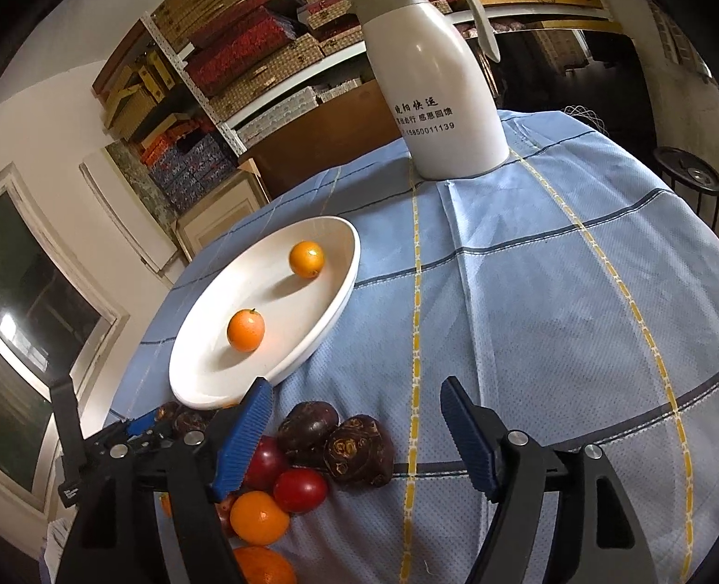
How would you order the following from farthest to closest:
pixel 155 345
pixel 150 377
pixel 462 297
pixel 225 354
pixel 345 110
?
1. pixel 345 110
2. pixel 155 345
3. pixel 150 377
4. pixel 225 354
5. pixel 462 297

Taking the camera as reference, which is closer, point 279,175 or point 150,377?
point 150,377

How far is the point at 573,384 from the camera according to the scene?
0.116m

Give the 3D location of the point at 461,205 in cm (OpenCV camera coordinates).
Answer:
(10.6, -9.1, 27.5)

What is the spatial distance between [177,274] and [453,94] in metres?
1.605

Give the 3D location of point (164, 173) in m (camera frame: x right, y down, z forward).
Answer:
(-1.097, -0.688, 1.230)

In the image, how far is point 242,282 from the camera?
0.366 metres

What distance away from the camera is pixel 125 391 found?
1.221ft

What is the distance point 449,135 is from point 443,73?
0.258 ft

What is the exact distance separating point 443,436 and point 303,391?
112 mm

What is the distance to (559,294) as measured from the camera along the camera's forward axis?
15.6 cm

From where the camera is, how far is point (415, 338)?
19.3cm

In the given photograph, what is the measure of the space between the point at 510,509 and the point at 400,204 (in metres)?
0.336

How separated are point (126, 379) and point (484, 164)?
0.700 m

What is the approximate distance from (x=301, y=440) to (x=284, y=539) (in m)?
0.073

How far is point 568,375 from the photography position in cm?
12.1

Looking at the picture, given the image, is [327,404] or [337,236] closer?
[327,404]

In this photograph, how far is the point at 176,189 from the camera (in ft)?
4.269

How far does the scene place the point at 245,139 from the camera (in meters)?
1.097

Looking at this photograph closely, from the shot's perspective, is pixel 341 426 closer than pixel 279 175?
Yes

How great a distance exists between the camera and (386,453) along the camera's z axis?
13.1 cm

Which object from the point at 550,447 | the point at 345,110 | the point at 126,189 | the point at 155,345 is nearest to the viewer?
the point at 550,447

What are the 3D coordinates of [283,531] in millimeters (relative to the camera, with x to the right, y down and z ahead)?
(-45, 140, 119)
